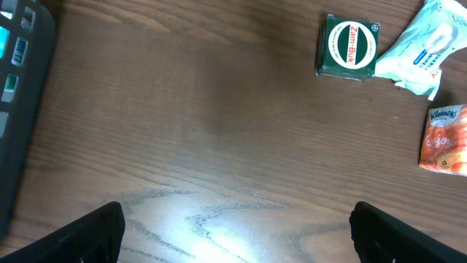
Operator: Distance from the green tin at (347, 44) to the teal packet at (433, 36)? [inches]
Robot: 4
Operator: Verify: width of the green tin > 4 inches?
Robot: nope
